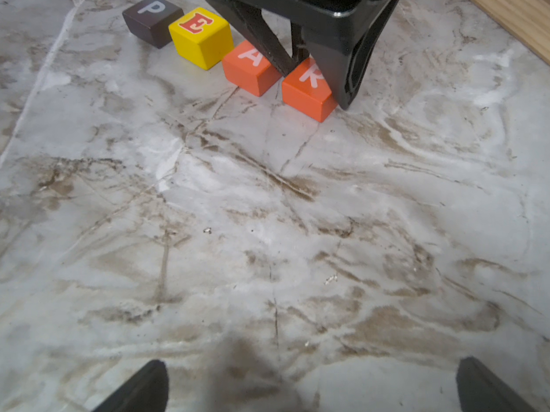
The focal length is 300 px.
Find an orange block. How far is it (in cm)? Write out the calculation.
Pixel: (306, 92)
Opposite edges: (293, 71), (322, 121)
Apparent span = sqrt((322 - 293)^2 + (121 - 71)^2) = 58 px
True span: about 3.3 cm
Depth = focal length * true span / apparent span = 300 * 3.3 / 58 = 17.1 cm
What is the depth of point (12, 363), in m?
0.118
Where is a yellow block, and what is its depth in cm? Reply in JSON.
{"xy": [201, 31], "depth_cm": 19.3}
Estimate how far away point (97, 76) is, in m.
0.199
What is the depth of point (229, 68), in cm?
19.1
